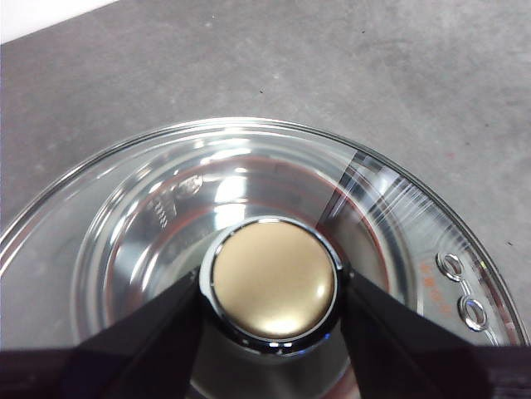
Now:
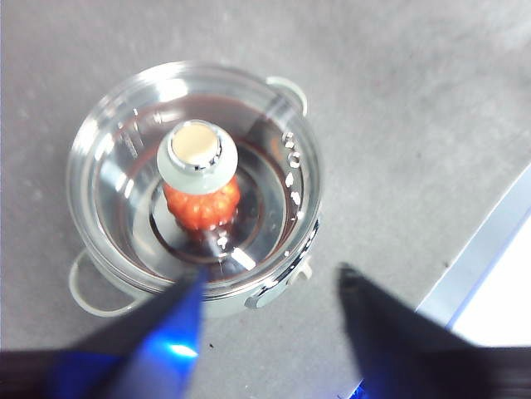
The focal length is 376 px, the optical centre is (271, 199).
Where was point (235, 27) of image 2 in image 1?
[286, 86]
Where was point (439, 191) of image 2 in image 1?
out of view
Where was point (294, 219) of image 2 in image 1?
hidden
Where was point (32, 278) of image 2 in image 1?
hidden
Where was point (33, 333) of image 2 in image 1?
out of view
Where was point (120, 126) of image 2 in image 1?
[152, 190]
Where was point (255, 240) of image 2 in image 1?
hidden
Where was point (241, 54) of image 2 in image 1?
[293, 114]
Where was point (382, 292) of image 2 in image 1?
on the gripper
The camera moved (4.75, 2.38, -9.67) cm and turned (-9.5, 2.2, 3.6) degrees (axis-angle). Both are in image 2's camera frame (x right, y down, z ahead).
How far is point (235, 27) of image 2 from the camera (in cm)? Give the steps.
Match in image 1: (286, 86)
Lens distortion: small
Without the rotation = (286, 86) rotated by (9.5, -2.2, -3.6) degrees = (262, 14)
Parallax in x = 262 - 235 = 27 px
Pixels from centre = 262 - 271 = -9 px
Depth = (focal length * move right - pixels from centre * move ahead) / parallax = (376 * 4.75 - (-9) * (-9.67)) / 27 = (1786 - 87.03) / 27 = 1698.97 / 27 = 62.9 cm
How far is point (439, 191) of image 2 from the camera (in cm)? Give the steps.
Match in image 1: out of view, so can't triangulate
Depth: about 54.4 cm
